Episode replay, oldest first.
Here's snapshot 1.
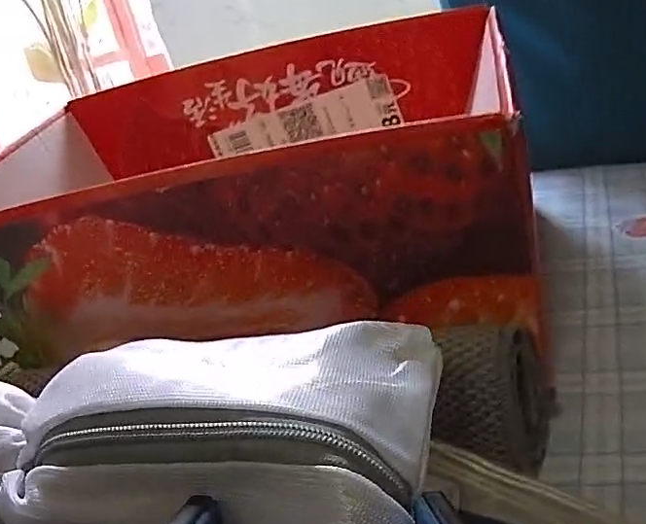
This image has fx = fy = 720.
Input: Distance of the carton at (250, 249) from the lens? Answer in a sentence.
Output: It's about 0.266 m away.
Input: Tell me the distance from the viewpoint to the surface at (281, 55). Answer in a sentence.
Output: I'd estimate 0.456 m.
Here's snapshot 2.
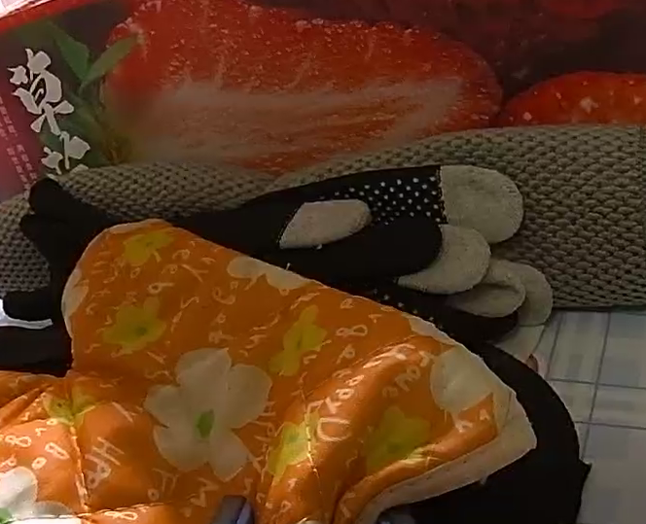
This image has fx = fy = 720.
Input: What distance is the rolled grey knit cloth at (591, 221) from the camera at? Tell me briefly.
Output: About 0.208 m.
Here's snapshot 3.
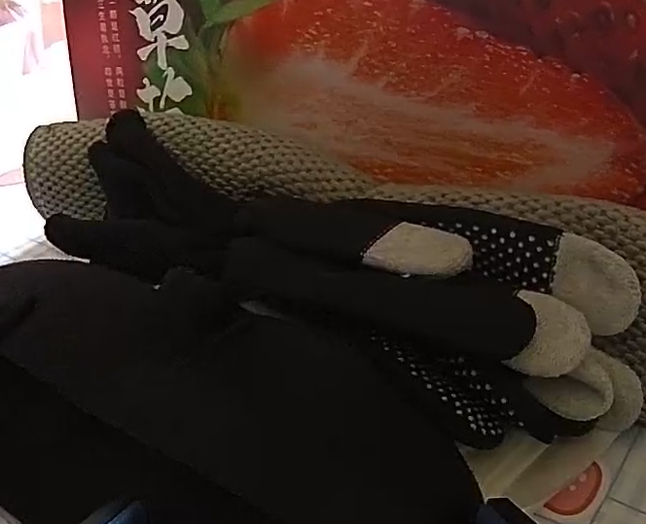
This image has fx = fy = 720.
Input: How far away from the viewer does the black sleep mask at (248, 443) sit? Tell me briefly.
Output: 0.155 m.
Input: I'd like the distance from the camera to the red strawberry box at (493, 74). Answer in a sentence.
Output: Its depth is about 0.212 m.
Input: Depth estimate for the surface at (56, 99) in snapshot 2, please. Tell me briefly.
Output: Maybe 0.288 m.
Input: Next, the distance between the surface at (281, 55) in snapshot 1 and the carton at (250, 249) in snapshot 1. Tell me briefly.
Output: Around 0.230 m.
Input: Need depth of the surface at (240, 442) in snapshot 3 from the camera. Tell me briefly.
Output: Roughly 0.156 m.
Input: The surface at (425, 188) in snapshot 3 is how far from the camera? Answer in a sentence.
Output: Its depth is about 0.227 m.
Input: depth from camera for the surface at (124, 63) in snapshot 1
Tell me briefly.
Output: Estimated at 1.024 m.
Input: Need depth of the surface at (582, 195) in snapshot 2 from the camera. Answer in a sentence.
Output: I'd estimate 0.208 m.
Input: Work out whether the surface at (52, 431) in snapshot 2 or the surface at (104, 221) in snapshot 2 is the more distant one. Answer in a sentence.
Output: The surface at (104, 221) in snapshot 2, it's more distant.
